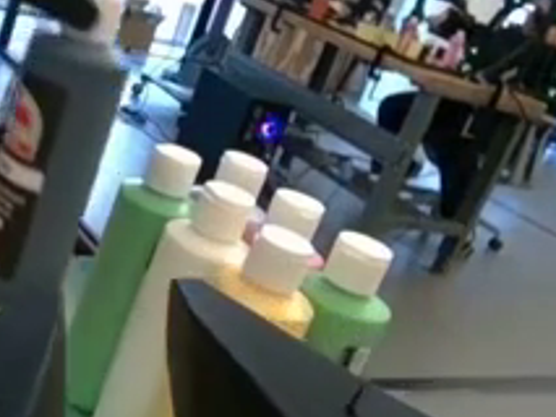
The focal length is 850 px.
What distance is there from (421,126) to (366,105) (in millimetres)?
448

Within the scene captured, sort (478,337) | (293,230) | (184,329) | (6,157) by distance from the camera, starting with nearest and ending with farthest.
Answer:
(184,329)
(6,157)
(293,230)
(478,337)

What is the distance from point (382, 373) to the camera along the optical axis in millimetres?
2779

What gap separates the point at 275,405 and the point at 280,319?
32.0 centimetres

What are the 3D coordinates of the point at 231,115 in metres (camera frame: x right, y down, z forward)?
(-0.206, -0.391, 3.630)

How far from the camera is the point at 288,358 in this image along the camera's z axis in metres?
0.086

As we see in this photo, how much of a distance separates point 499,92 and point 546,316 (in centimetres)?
100.0

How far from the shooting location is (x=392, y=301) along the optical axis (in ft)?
11.169

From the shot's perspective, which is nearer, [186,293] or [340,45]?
[186,293]

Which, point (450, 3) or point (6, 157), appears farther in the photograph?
point (450, 3)

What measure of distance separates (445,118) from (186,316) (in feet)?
12.182

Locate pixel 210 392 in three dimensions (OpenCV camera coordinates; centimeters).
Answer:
(-0.7, 1.9, 9.1)

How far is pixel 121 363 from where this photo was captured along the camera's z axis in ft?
1.496

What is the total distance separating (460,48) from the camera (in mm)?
3709

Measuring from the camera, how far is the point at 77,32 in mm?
372

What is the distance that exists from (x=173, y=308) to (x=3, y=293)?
0.328m

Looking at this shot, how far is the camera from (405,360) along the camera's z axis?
2937 millimetres

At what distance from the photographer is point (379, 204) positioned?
3.610 meters

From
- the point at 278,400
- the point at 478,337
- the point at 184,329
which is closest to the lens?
the point at 278,400

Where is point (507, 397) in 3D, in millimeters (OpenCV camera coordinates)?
(692, 594, 2975)

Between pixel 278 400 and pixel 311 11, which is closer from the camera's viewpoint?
pixel 278 400

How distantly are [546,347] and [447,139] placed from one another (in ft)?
2.901

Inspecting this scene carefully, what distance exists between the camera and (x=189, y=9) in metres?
5.126
